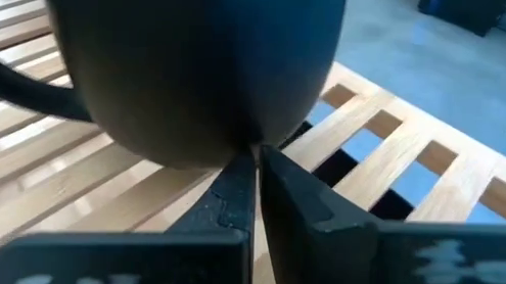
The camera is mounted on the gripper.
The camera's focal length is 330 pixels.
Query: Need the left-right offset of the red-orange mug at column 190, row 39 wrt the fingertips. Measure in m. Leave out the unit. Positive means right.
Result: -0.018
